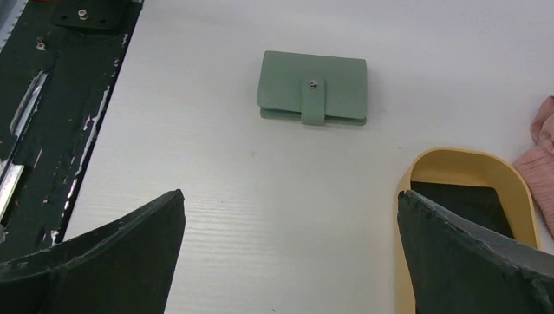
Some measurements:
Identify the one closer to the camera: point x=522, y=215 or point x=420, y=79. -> Point x=522, y=215
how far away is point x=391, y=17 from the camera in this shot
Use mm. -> Roughly 431 millimeters
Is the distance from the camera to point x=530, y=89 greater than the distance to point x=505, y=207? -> Yes
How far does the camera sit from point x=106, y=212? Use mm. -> Roughly 317 millimeters
